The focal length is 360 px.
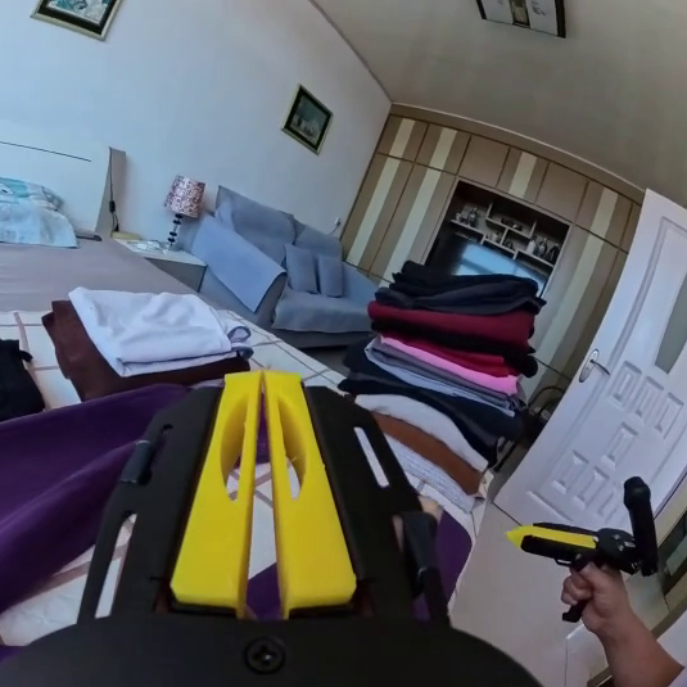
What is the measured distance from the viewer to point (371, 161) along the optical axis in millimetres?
3787

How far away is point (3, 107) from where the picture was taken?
942 millimetres

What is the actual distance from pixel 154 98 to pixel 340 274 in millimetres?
2228

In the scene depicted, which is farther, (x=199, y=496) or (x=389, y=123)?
(x=389, y=123)

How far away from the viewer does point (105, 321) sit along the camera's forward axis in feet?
1.378

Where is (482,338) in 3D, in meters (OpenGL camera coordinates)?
(0.219, 0.011, -0.558)

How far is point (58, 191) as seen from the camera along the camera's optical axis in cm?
133.2

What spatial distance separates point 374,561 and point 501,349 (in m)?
0.551

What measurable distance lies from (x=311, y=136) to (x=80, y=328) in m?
2.981

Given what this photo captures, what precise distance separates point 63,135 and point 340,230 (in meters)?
2.867

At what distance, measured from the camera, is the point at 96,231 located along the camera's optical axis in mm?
1551

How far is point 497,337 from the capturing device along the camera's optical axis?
54.8 centimetres

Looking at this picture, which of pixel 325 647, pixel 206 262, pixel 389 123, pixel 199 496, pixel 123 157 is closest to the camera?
pixel 325 647

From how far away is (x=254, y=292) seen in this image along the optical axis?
2.015 meters

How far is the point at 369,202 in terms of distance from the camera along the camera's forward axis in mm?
3821

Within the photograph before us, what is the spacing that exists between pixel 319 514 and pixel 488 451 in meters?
0.604

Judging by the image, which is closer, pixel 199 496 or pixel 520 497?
pixel 199 496

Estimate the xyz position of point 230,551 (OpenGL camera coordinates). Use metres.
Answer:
(-0.021, -0.042, -0.062)

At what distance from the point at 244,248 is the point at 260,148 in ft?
3.220

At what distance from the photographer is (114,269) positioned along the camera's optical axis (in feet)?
3.646

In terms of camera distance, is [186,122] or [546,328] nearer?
[186,122]

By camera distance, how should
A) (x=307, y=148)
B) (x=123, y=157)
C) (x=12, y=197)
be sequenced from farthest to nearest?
(x=307, y=148)
(x=123, y=157)
(x=12, y=197)

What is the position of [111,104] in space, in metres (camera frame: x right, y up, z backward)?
(-1.128, 1.331, -1.416)
